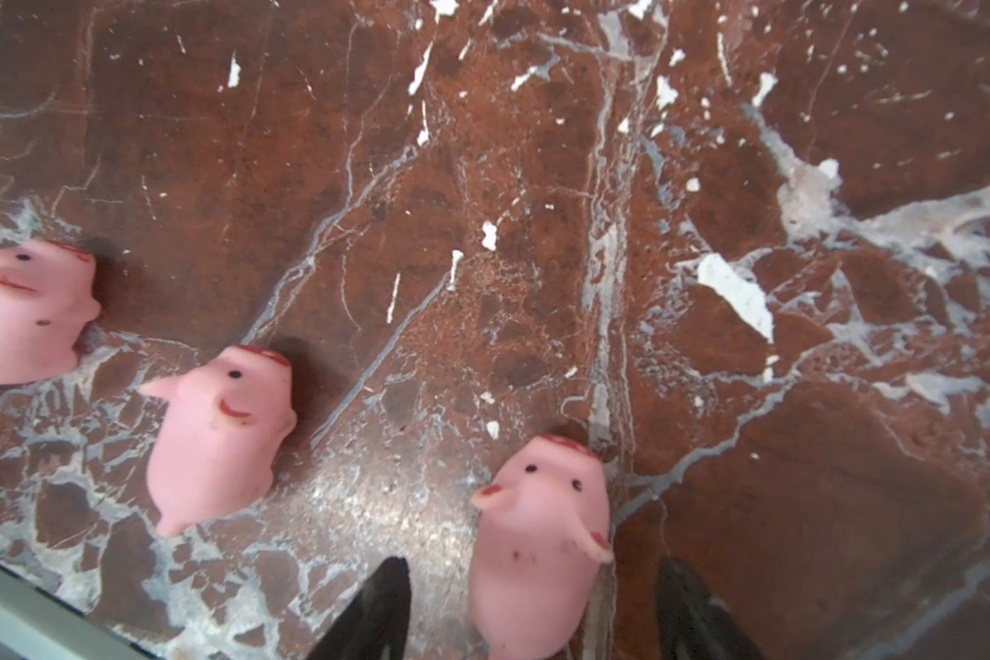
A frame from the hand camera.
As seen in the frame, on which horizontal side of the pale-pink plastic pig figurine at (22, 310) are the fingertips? Right
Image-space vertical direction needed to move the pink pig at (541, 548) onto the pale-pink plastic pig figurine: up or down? Up
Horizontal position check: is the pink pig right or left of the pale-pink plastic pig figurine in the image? Right
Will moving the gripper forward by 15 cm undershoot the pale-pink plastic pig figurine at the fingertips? No
